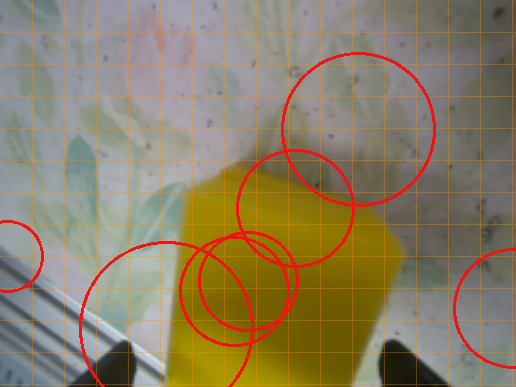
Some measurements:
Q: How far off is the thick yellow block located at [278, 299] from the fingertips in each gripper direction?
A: Right: 0.3 inches, up: 1.0 inches, forward: 0.0 inches.
